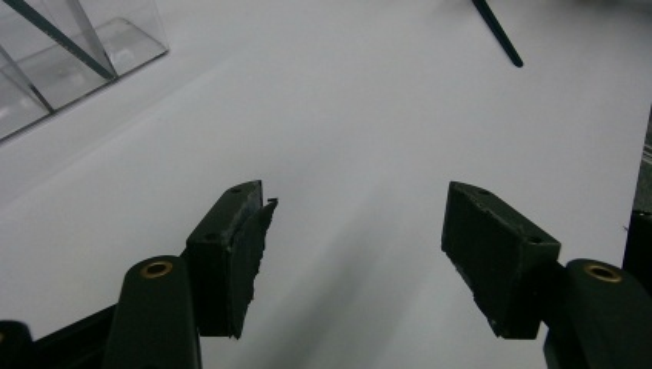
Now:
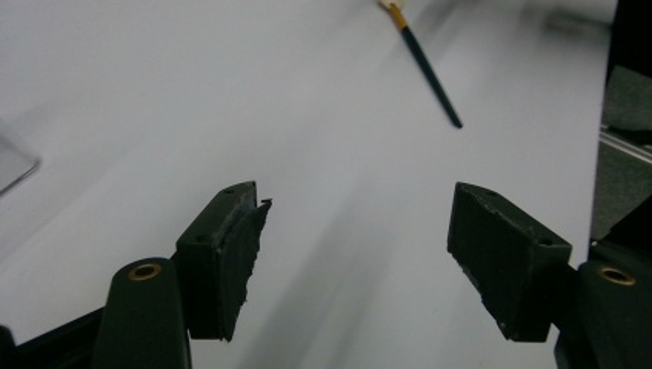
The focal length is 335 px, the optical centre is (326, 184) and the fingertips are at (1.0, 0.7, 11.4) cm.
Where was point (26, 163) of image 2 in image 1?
[159, 50]
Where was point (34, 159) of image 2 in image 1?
[165, 47]
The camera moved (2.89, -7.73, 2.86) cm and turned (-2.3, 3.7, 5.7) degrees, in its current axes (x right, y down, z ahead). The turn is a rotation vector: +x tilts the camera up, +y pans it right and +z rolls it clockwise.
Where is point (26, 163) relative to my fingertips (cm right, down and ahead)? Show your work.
In image 1: (159, 50)
Lens distortion: small
With the camera's turn undone = (159, 50) rotated by (2.3, -3.7, -5.7) degrees = (114, 48)
Disparity in y = 48 − 163 = -115 px
Pixels from centre = 48 − 184 = -136 px
Depth = (focal length × move down − pixels from centre × move ahead) ÷ disparity = (335 × (-7.73) − (-136) × 2.86) ÷ (-115) = (-2589.55 − (-388.96)) ÷ (-115) = -2200.59 ÷ (-115) = 19.1 cm
Right of the camera ≈ -17.3 cm
Down from the camera ≈ -1.2 cm
From the fingertips = (right, down, depth) − fingertips = (-17.3, -1.2, 19.1) − (1.0, 0.7, 11.4) = (-18.3, -1.9, 7.7) cm
Would closing now pinch that exact spot? no
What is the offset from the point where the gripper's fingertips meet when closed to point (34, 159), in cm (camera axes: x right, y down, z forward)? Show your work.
In image 1: (165, 47)
Lens distortion: small
With the camera's turn undone = (165, 47) rotated by (2.3, -3.7, -5.7) degrees = (120, 45)
Disparity in y = 45 − 159 = -114 px
Pixels from centre = 45 − 184 = -139 px
Depth = (focal length × move down − pixels from centre × move ahead) ÷ disparity = (335 × (-7.73) − (-139) × 2.86) ÷ (-114) = (-2589.55 − (-397.54)) ÷ (-114) = -2192.01 ÷ (-114) = 19.2 cm
Right of the camera ≈ -16.9 cm
Down from the camera ≈ -1.5 cm
From the fingertips = (right, down, depth) − fingertips = (-16.9, -1.5, 19.2) − (1.0, 0.7, 11.4) = (-17.9, -2.2, 7.8) cm
Would closing now pinch that exact spot? no
